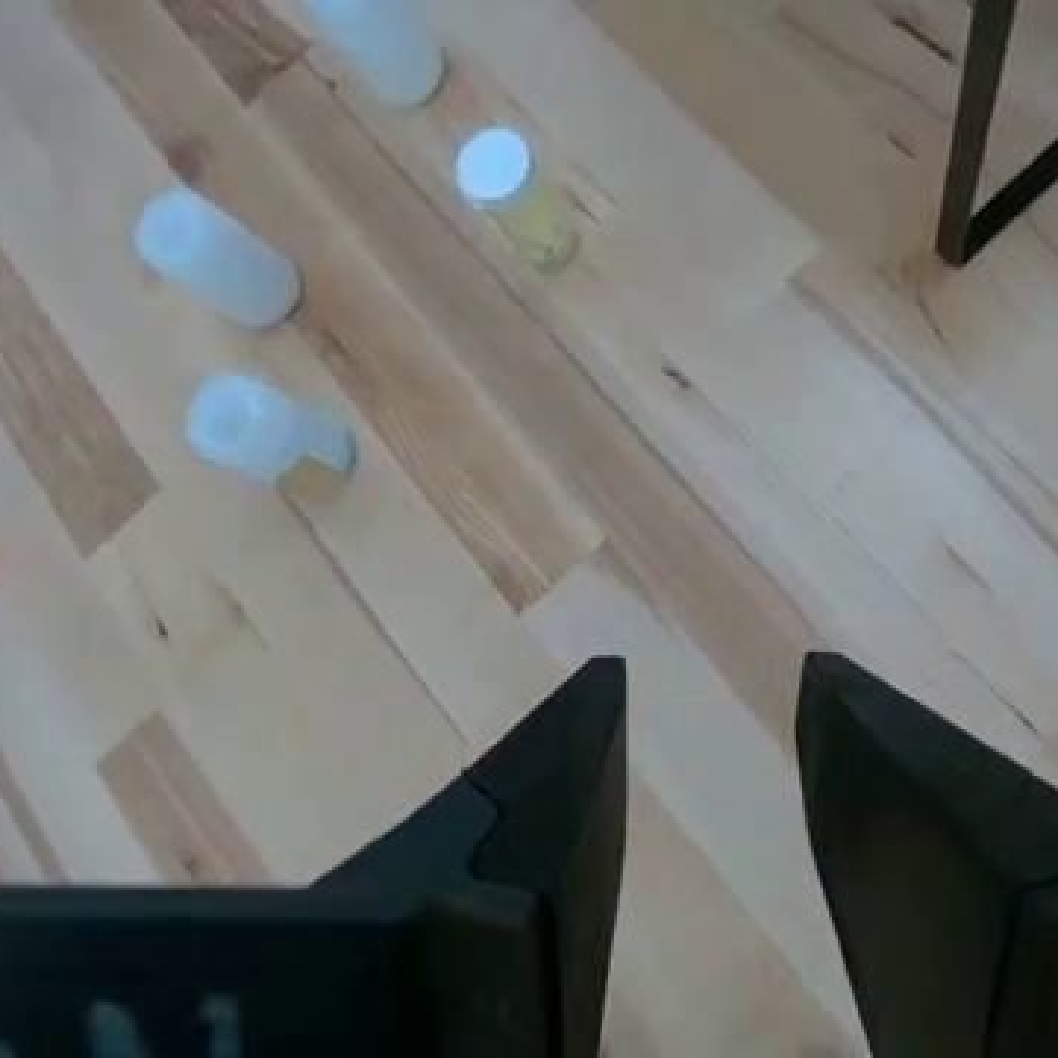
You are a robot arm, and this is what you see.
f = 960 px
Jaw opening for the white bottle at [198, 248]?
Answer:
32 millimeters.
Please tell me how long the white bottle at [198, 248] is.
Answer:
63 millimeters.
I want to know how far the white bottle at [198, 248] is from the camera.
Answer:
346 millimeters.
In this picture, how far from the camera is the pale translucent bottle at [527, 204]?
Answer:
326 millimeters.
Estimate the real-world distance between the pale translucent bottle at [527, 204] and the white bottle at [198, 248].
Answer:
125 millimeters.
